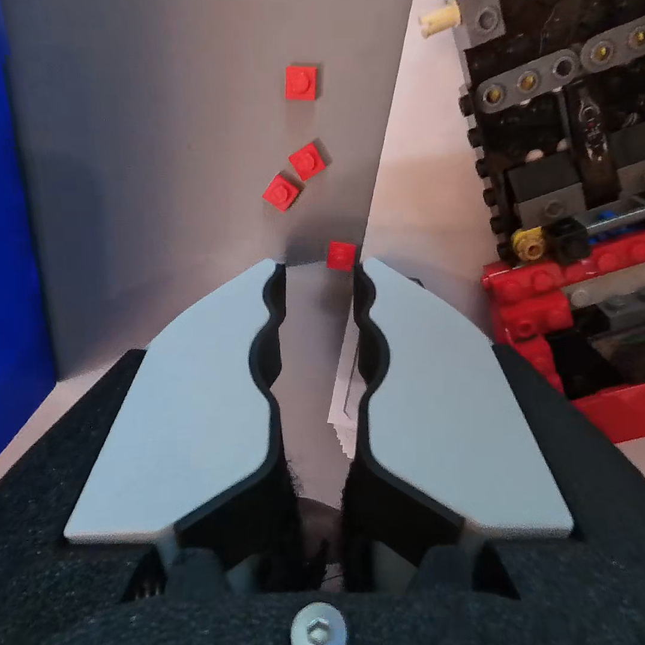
the depth at the surface at (222, 260)? Answer: around 152 mm
Which of the surface at (175, 452) or the surface at (208, 85) is the shorter distance from the camera? Answer: the surface at (175, 452)
Report the depth value at the surface at (244, 125). Answer: around 134 mm
Checking: how far is the surface at (137, 97) from my camera right now? Answer: around 133 mm
quick q: the surface at (494, 51) under 200 mm from the cam? Yes or no? Answer: yes
